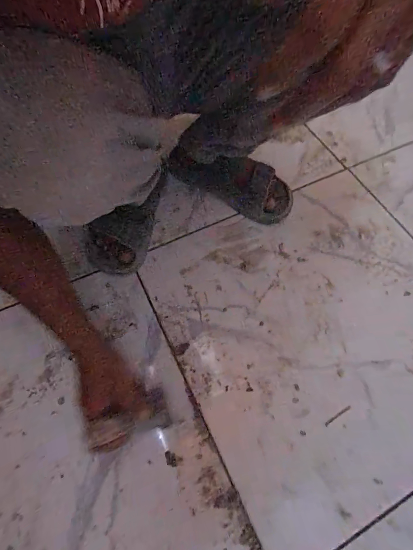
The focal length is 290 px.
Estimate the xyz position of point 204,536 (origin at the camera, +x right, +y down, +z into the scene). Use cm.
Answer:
(-0.3, 32.4, 36.2)

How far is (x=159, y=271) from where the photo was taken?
1.713 feet

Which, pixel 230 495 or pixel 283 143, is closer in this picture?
pixel 230 495

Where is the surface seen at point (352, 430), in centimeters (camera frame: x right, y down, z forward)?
(20.9, 22.3, 41.9)

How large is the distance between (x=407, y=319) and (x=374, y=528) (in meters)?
0.30

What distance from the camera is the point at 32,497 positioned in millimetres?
369

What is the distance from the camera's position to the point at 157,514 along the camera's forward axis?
370 mm

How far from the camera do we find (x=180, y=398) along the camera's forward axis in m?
0.43

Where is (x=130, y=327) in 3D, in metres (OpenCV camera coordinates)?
(-0.124, 0.085, 0.474)

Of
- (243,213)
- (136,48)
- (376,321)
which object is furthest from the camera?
(243,213)

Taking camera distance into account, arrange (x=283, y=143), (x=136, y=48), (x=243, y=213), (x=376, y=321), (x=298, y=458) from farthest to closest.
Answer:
1. (x=283, y=143)
2. (x=243, y=213)
3. (x=376, y=321)
4. (x=298, y=458)
5. (x=136, y=48)

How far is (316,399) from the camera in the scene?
1.425ft

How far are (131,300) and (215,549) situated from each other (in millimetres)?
351

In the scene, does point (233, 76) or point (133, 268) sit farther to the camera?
point (133, 268)

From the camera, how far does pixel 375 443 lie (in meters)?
0.41

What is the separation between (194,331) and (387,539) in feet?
1.18

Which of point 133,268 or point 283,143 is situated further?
point 283,143

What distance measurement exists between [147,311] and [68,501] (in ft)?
0.87

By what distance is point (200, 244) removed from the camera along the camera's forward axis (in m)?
0.55

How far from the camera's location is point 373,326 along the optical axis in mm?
485

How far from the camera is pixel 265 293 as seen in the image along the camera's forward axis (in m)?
0.51

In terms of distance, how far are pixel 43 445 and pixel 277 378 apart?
13.52 inches

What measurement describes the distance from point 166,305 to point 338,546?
0.39 metres
